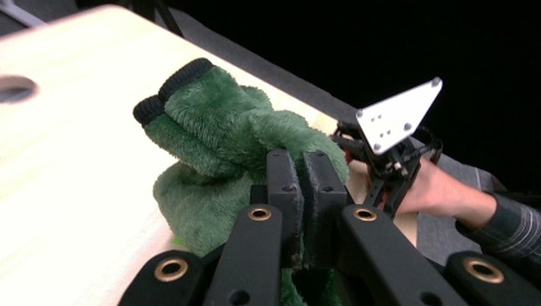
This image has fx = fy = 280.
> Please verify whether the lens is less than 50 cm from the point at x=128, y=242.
yep
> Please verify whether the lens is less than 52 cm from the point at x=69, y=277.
yep
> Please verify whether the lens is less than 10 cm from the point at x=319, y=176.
yep
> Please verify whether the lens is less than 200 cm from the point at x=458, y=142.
yep
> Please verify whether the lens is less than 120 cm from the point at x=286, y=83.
nope
